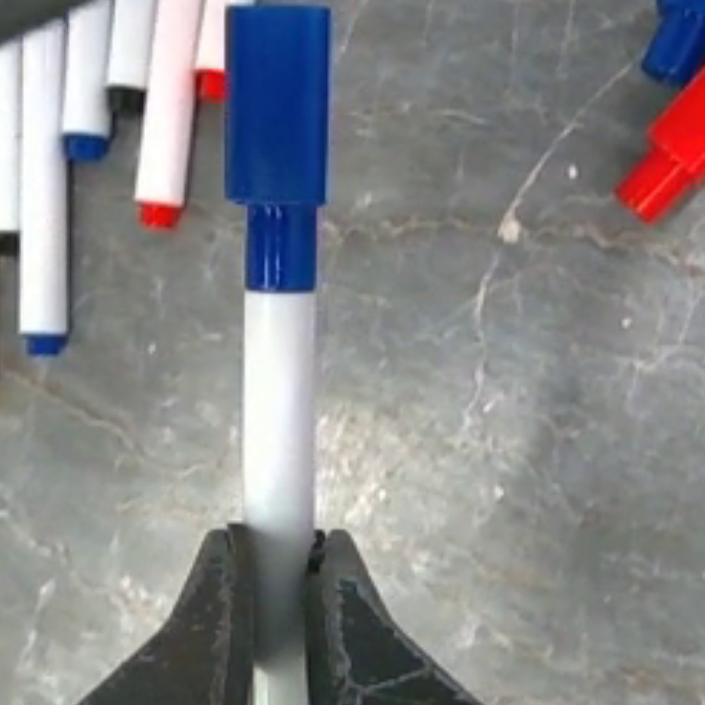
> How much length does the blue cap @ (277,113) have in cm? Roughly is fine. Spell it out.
Two centimetres.
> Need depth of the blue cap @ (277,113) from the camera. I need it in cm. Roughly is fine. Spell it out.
Thirteen centimetres.
